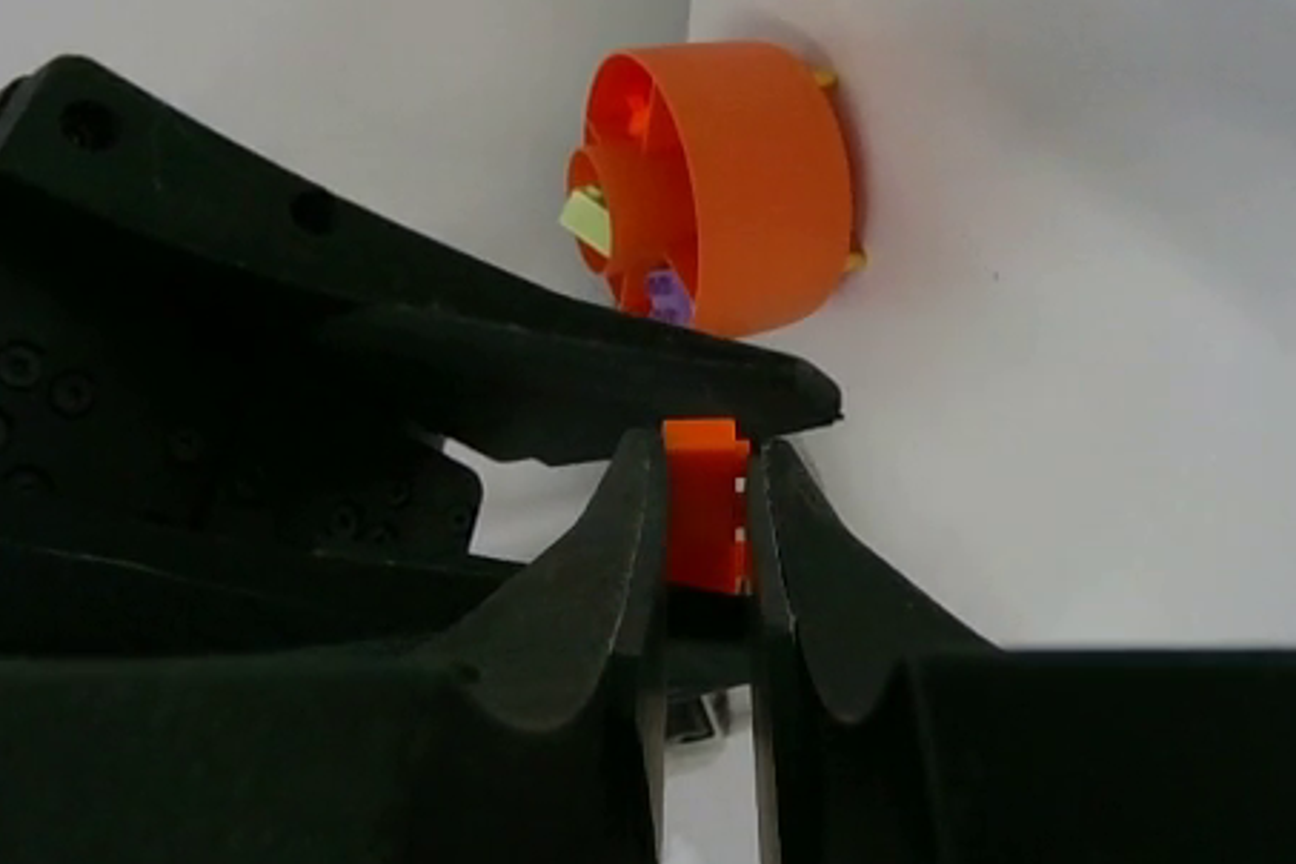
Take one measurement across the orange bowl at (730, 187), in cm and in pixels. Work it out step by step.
Physical size ~ 13.2 cm
Edge pixels: (570, 188), (853, 188)
Apparent size = 853 - 570 = 283 px
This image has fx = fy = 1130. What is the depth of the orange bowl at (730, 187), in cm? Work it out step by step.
Depth = focal length * physical size / apparent size = 1130 * 13.2 / 283 = 52.7 cm
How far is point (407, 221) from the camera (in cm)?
78.9
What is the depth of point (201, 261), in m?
0.161
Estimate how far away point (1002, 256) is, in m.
0.450
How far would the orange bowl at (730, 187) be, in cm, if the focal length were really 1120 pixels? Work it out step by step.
Depth = focal length * physical size / apparent size = 1120 * 13.2 / 283 = 52.2 cm
